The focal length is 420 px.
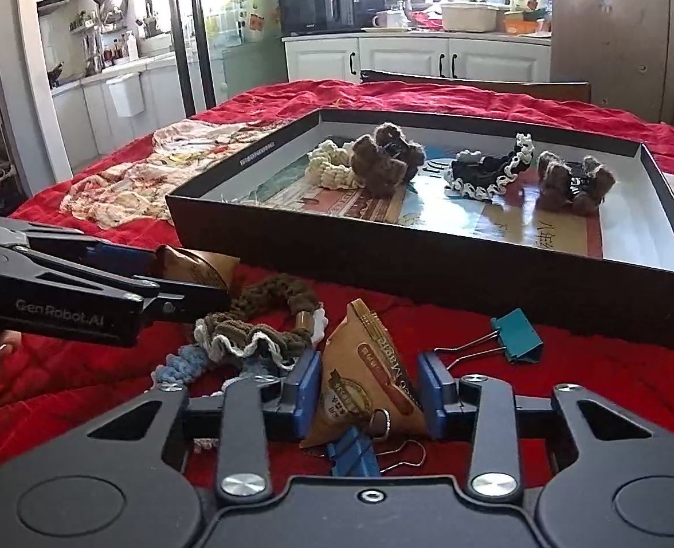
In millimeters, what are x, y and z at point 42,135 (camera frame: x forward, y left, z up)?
(1167, 1035, 460)

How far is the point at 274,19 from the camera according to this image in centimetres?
206.0

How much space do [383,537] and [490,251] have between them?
0.155 meters

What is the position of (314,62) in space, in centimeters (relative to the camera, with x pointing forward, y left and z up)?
(199.0, 13.0, 107.0)

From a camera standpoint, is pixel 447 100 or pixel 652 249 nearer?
pixel 652 249

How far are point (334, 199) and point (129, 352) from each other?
181 millimetres

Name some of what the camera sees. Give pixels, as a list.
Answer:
- olive-brown crocheted tie (270,320)

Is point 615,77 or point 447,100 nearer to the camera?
point 447,100

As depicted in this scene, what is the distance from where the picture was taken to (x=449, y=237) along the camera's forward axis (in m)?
0.188

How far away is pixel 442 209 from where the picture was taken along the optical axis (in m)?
0.285

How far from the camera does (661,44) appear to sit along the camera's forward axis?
88.0 centimetres

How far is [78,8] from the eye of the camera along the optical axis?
285.4 centimetres

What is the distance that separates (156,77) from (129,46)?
1.132 m

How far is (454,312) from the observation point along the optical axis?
206mm

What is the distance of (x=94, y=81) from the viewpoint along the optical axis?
2.848 m

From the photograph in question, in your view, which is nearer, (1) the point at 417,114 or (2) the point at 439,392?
(2) the point at 439,392

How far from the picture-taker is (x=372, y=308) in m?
0.217

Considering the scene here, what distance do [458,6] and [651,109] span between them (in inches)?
38.49
